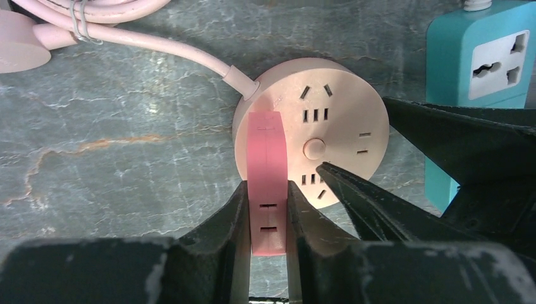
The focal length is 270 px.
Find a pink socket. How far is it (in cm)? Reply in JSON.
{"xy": [267, 145], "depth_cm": 11.3}
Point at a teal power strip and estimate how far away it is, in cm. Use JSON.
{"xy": [479, 72], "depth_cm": 16.6}
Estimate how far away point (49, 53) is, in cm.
14.1
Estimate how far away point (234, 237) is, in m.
0.077
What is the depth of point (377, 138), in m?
0.176
